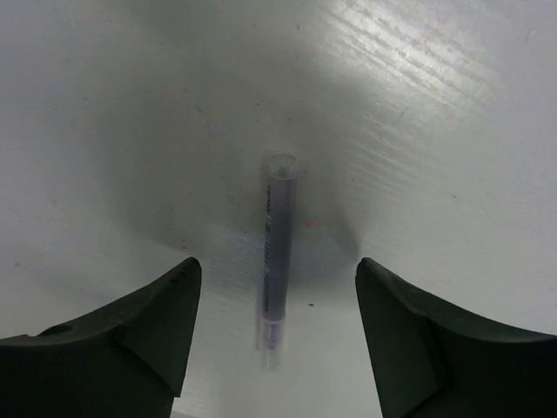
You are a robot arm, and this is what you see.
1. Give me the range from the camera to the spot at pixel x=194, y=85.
around 4.5 inches
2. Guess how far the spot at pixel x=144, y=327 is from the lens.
around 3.4 inches
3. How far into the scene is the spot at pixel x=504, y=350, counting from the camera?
around 2.0 inches
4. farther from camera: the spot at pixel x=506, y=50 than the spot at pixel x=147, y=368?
yes
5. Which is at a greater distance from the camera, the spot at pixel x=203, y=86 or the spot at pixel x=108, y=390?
the spot at pixel x=203, y=86
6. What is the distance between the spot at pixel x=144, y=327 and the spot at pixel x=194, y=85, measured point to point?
around 3.1 inches
